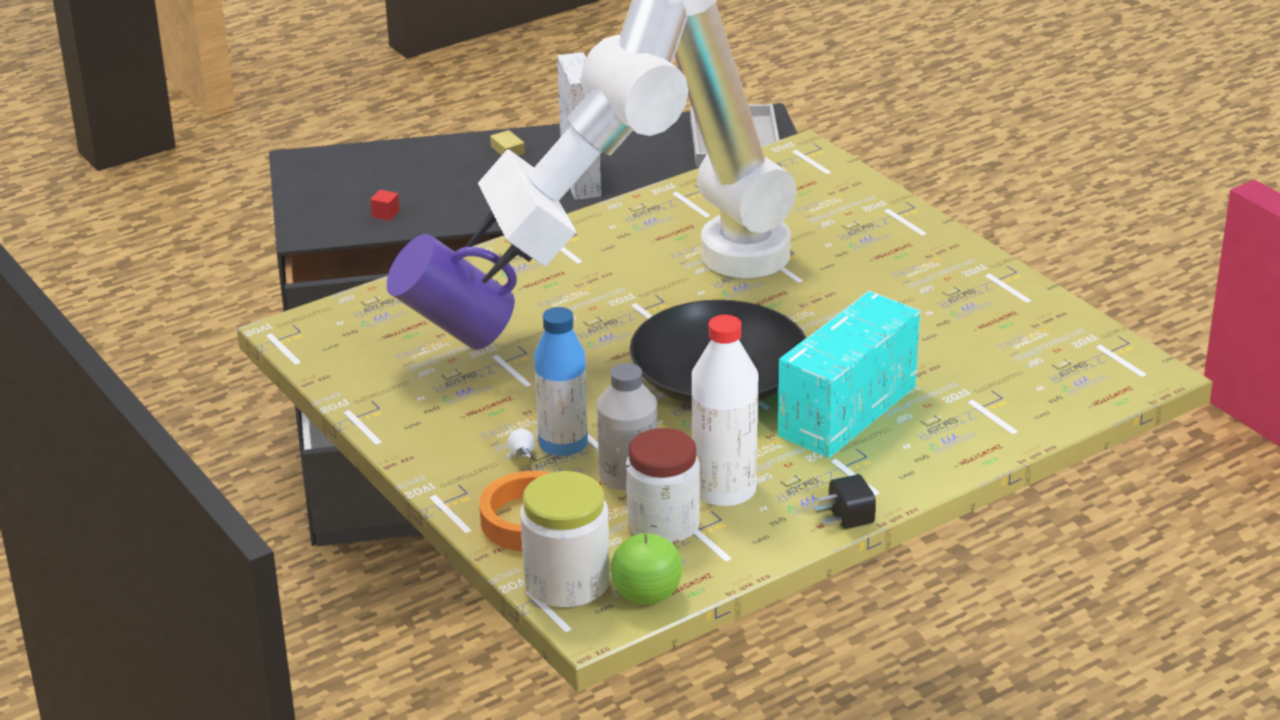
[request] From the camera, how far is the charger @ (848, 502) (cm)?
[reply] about 222 centimeters
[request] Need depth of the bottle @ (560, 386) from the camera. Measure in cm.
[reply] about 230 centimeters
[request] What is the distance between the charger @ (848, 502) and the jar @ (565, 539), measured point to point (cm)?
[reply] about 29 centimeters
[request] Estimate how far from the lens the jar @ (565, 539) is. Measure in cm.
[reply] about 209 centimeters
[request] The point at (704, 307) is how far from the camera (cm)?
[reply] about 250 centimeters
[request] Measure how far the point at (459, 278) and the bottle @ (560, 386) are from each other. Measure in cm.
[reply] about 19 centimeters
